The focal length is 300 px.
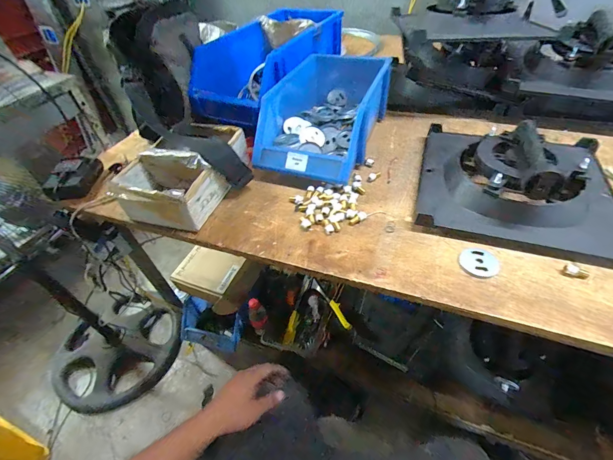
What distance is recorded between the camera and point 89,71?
179.1 centimetres

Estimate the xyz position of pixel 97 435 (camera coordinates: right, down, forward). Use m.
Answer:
(-0.715, 0.701, 1.025)

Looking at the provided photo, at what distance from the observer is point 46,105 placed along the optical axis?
125.5cm

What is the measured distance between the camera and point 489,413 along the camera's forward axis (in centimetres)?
80.2

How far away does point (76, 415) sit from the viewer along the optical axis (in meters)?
1.05

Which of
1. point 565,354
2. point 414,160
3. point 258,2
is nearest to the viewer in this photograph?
point 414,160

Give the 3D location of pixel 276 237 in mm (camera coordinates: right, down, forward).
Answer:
(-48, 13, 488)

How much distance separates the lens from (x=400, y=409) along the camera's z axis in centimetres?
87.0

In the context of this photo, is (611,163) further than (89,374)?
No

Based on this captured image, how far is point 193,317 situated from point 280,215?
66.6 cm

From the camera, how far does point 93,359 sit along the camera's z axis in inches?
47.66

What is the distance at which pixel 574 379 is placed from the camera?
742 mm

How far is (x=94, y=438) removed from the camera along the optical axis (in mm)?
1020

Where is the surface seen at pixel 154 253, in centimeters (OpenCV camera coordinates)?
(-74.6, 11.7, 147.8)

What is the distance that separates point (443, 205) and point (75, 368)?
1.50m

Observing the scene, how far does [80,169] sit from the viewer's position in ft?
1.94

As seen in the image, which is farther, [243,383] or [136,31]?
[136,31]

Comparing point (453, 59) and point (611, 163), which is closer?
point (611, 163)

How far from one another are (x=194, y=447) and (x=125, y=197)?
37.6 centimetres

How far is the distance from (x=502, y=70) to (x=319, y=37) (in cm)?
42.3

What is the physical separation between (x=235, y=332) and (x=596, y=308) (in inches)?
33.10

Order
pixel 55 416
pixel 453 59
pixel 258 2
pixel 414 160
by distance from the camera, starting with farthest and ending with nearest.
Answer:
1. pixel 258 2
2. pixel 55 416
3. pixel 453 59
4. pixel 414 160

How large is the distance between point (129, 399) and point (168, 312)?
1.159ft
